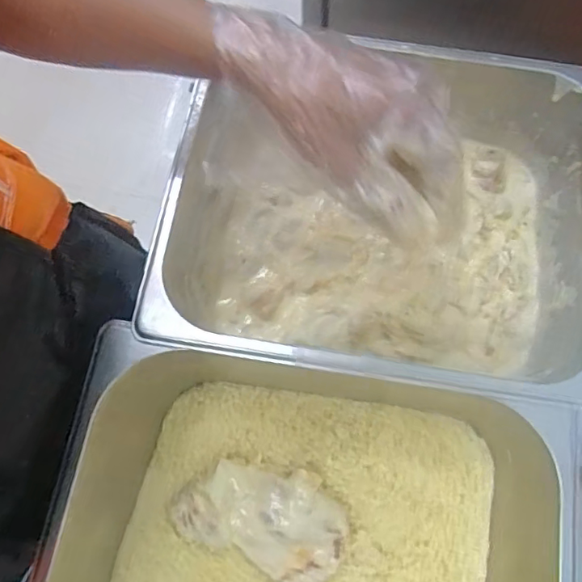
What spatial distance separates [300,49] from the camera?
0.272 m

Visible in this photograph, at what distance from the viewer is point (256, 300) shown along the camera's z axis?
45.4 centimetres

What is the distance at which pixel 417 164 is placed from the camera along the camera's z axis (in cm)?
28.8

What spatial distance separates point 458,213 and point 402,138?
0.066 m

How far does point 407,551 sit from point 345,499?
0.203 ft

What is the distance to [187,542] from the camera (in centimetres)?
43.5

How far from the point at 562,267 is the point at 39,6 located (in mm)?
413

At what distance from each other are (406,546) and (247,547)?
0.127 m

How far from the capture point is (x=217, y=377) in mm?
471

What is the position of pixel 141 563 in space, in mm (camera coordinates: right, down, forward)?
(-115, 210, 422)

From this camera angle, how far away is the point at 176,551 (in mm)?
430

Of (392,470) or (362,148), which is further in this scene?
(392,470)

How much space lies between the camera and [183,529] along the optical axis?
1.425ft

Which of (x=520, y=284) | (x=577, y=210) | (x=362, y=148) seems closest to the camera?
(x=362, y=148)

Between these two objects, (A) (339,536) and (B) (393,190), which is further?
(A) (339,536)

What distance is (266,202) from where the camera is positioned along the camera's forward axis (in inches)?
18.81

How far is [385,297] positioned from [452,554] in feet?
0.693

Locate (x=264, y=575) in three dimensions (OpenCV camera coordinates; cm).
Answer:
(-2.0, 22.7, 43.3)

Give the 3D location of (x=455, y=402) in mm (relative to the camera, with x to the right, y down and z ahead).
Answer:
(137, 93, 434)

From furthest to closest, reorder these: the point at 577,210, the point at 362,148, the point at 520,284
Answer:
1. the point at 520,284
2. the point at 577,210
3. the point at 362,148

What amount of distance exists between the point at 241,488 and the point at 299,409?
8.0cm

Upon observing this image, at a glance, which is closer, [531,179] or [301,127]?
[301,127]

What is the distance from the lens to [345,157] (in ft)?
0.927
